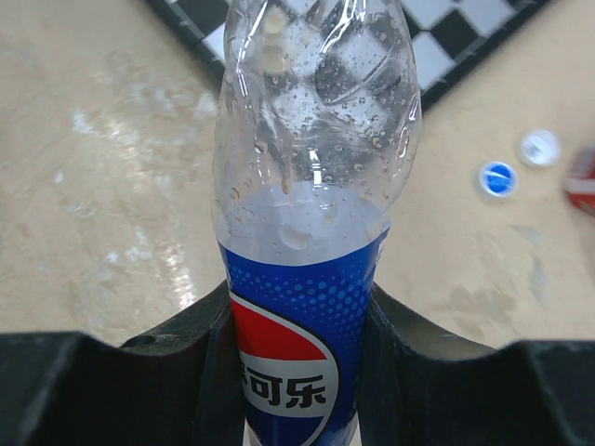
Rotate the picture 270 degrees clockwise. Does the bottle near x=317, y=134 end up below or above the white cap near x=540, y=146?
below

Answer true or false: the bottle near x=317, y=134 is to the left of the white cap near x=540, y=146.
true

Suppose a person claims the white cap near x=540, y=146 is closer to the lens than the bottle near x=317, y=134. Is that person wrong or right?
wrong

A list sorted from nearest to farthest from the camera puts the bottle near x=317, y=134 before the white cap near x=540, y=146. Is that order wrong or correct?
correct

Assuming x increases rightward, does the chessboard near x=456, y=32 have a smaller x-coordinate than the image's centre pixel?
no

